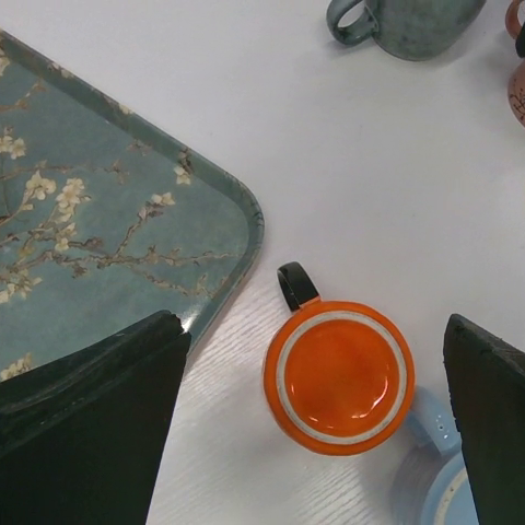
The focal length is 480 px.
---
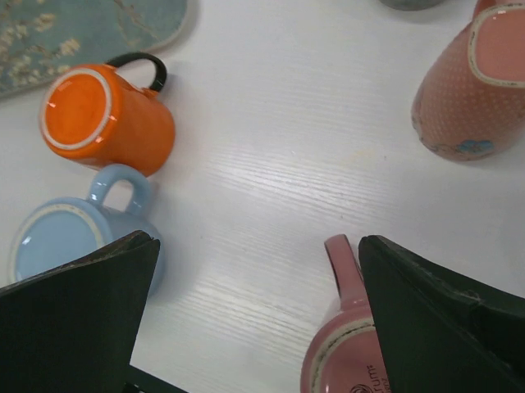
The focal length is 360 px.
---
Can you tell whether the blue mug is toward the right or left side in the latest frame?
Left.
